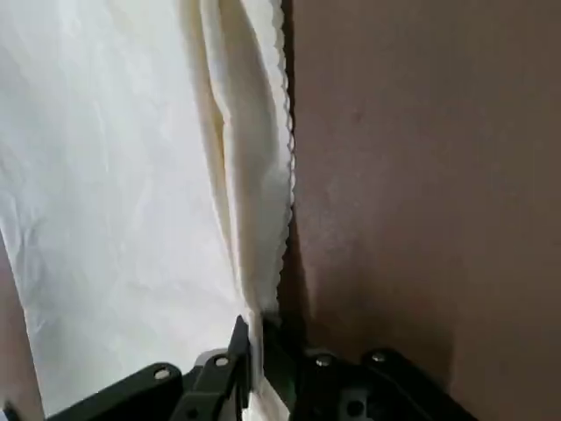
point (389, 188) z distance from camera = 0.105 m
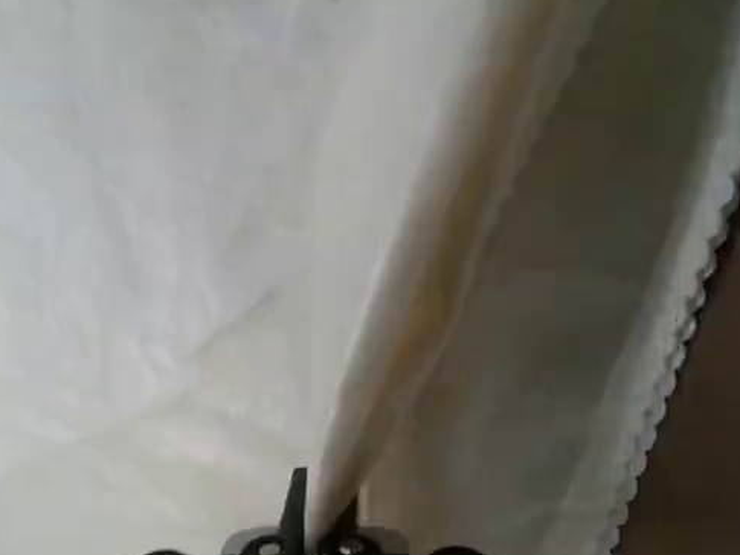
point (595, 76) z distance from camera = 0.131 m
